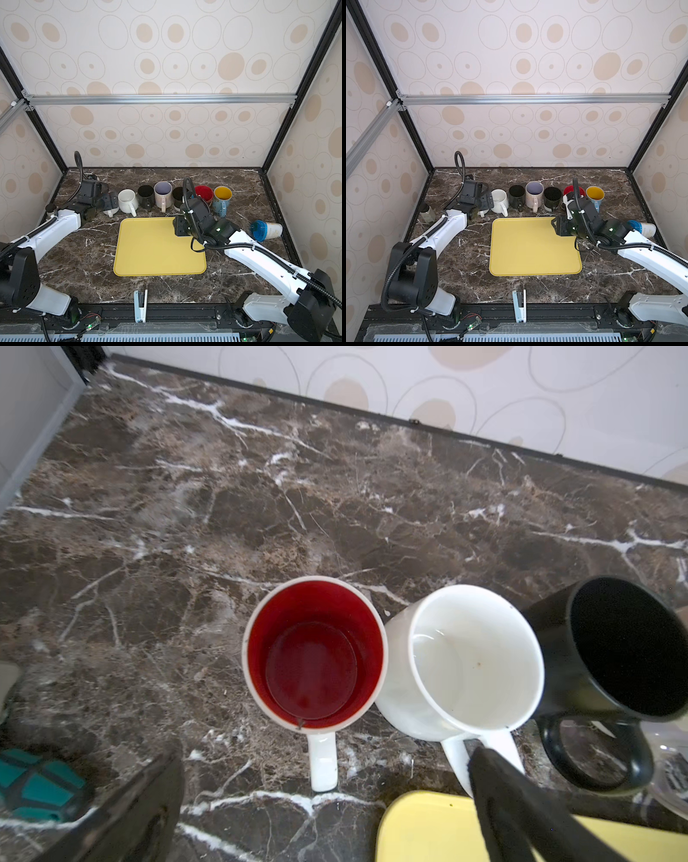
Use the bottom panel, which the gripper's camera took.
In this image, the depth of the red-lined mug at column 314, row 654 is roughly 233 mm.
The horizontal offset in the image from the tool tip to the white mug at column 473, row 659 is 122 mm to the right.
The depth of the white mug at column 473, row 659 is 238 mm.
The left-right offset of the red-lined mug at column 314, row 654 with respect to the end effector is 8 mm to the left.
